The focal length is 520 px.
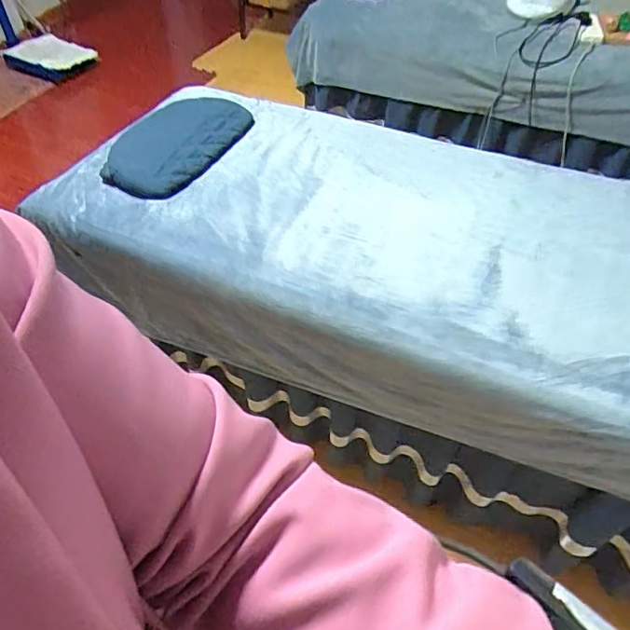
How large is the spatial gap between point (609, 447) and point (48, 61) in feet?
8.31

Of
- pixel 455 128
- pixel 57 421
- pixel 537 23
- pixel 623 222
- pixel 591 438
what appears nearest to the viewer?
pixel 57 421

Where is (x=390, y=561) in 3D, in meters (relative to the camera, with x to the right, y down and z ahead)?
(0.031, 0.102, 0.216)

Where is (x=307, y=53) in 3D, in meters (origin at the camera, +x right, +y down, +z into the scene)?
(-0.028, -0.908, 1.818)

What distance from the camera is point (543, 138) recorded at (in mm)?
1891

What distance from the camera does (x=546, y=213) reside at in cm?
114.3

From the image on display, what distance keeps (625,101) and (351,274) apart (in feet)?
4.31

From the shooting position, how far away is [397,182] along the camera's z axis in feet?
3.88

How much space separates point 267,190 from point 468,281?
491 millimetres

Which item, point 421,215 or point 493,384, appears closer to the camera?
point 493,384

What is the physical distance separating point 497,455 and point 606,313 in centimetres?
33.0

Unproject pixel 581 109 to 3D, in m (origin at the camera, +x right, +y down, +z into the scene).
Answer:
(0.894, -0.690, 1.760)

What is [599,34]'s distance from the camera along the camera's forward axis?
1.94 m

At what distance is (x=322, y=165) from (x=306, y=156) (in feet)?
0.16

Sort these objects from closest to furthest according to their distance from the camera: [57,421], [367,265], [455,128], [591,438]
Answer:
[57,421] < [591,438] < [367,265] < [455,128]

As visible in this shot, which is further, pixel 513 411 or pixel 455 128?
pixel 455 128

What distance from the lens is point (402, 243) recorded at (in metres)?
1.07

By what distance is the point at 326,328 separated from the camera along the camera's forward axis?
95.0 centimetres

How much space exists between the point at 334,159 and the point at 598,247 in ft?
1.97

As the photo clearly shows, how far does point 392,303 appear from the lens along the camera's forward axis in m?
0.95

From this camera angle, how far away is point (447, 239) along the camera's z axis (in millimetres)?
1067

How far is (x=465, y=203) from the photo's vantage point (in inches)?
46.09

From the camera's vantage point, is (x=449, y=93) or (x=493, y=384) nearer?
(x=493, y=384)
